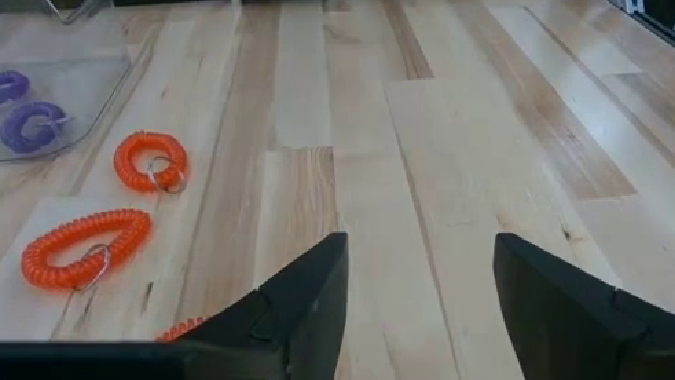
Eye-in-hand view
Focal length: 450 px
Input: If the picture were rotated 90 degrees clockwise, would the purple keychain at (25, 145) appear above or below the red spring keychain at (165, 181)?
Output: above
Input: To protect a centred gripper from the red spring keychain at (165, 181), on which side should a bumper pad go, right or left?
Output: left
